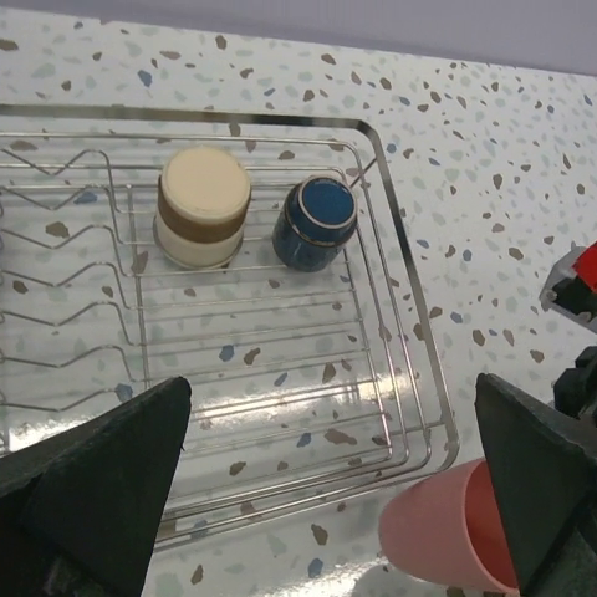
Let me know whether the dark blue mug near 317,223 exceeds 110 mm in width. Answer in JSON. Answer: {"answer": false}
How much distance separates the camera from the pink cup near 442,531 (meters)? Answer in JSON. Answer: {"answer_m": 0.288}
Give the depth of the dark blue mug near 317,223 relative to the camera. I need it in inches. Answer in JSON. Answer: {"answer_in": 15.3}
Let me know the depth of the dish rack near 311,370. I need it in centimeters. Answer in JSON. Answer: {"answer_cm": 45.5}
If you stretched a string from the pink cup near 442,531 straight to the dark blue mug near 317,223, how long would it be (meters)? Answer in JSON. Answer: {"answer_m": 0.238}
